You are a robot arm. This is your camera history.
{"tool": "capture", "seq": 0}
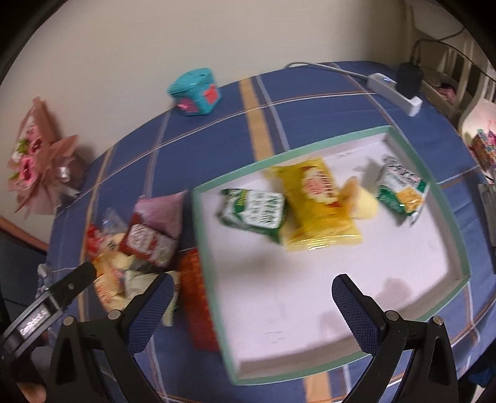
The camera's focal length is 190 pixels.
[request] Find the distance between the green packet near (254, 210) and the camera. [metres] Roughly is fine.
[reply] 0.19m
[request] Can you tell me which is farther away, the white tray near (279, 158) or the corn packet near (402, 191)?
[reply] the white tray
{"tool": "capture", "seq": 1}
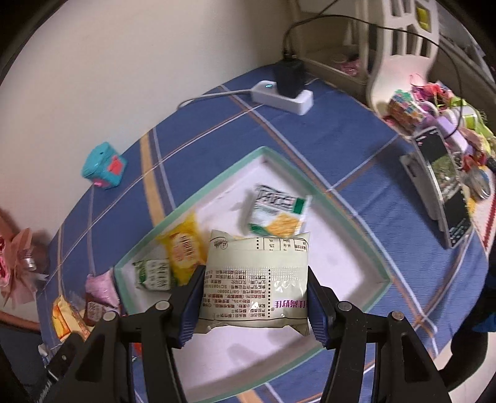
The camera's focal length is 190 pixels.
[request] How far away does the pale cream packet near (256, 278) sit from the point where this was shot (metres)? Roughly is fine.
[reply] 0.09m
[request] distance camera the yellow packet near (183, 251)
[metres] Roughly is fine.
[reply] 0.18m
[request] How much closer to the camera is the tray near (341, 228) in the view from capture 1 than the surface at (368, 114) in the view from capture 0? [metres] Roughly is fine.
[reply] 0.04m
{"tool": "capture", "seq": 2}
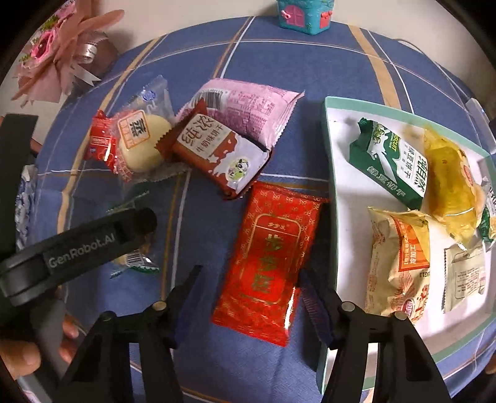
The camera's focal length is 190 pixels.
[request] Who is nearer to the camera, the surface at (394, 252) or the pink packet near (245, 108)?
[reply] the surface at (394, 252)
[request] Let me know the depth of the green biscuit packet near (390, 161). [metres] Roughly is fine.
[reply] 0.11m
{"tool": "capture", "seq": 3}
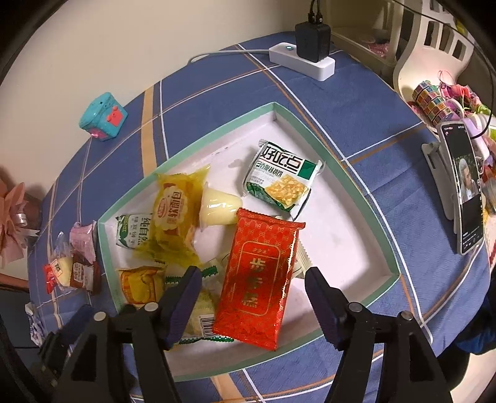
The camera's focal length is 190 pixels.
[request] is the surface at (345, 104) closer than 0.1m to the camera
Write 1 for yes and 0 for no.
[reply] 0
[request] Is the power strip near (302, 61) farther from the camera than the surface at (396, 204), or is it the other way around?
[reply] the power strip near (302, 61)
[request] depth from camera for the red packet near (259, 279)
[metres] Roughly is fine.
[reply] 0.15m
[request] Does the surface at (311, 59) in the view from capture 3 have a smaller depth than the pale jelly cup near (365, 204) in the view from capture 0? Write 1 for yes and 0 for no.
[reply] 0
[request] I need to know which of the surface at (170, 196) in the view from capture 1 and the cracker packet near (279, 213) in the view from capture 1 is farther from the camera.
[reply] the surface at (170, 196) in the view from capture 1
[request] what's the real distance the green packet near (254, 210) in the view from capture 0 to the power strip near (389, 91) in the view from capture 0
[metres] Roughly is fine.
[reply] 0.34m
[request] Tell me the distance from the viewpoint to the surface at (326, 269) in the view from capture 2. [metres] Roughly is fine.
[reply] 0.13m
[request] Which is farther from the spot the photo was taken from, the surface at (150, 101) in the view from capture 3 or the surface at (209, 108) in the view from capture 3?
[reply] the surface at (150, 101) in the view from capture 3
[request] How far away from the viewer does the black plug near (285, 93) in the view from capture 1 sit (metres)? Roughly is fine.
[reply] 0.27m
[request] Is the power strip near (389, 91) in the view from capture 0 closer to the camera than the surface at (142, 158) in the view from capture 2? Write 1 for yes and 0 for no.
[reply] 0
